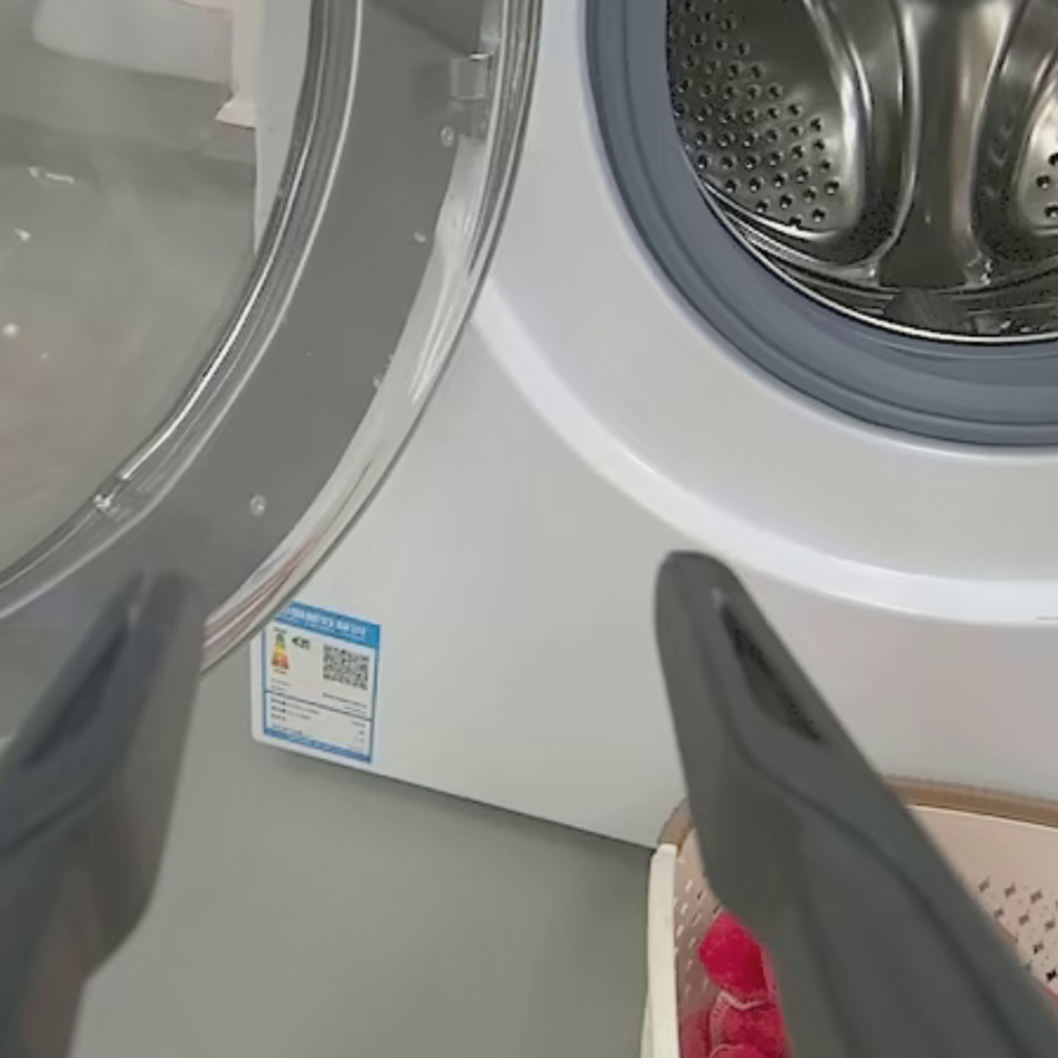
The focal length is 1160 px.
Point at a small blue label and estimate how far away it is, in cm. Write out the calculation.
Location: (323, 644)
Opposite edges: (256, 679), (375, 687)
Apparent span = sqrt((375 - 256)^2 + (687 - 679)^2) = 119 px
Actual span ≈ 6.6 cm
Depth = focal length * actual span / apparent span = 1160 * 6.6 / 119 = 64.3 cm
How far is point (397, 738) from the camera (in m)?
0.614
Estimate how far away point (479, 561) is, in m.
0.531
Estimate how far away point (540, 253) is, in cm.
45.7
